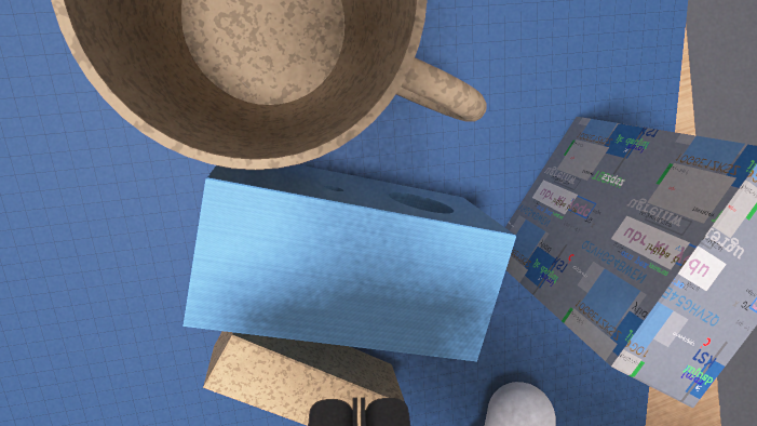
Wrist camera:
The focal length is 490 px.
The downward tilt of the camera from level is 71°.
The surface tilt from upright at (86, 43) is 0°.
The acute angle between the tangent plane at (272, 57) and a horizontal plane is 0°.
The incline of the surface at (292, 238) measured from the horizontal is 0°.
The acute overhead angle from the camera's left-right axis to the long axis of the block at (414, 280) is 13°.
